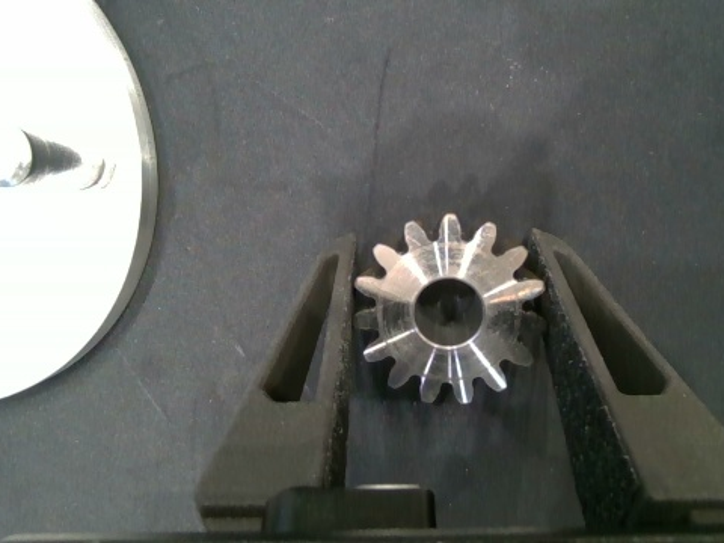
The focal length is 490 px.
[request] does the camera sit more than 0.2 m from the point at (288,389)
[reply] no
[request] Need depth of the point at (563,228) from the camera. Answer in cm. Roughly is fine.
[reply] 12 cm
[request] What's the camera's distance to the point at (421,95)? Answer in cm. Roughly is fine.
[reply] 12 cm
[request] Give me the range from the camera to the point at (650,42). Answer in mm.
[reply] 111 mm
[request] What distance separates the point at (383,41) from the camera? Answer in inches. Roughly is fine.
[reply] 5 in
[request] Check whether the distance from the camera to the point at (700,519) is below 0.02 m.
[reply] no
